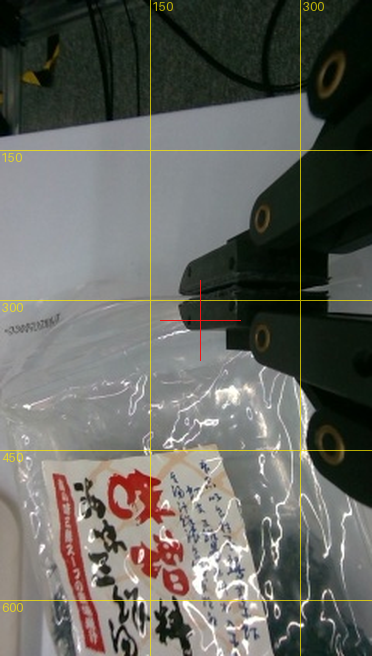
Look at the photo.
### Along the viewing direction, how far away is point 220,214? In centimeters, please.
about 12.6 centimeters

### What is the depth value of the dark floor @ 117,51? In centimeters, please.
about 90.0 centimeters

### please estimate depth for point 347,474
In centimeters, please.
about 5.1 centimeters

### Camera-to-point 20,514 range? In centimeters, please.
about 21.0 centimeters

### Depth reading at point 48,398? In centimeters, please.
about 17.1 centimeters

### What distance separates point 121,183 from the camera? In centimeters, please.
about 14.7 centimeters

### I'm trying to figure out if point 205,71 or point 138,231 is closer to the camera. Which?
point 138,231

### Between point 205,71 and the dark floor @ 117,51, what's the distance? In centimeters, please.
about 27.5 centimeters

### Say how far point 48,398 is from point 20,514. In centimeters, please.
about 9.6 centimeters

